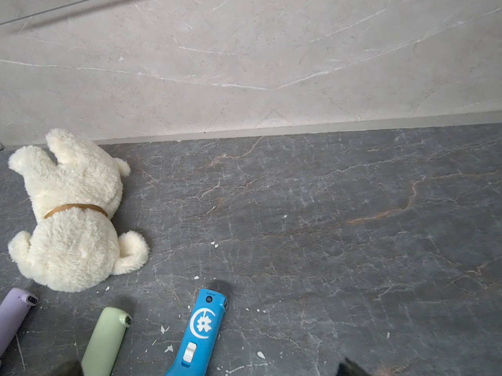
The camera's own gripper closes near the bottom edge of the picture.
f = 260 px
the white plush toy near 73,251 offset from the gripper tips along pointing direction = 0.217 metres.
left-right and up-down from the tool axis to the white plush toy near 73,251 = Left 0.177 metres and down 0.089 metres.
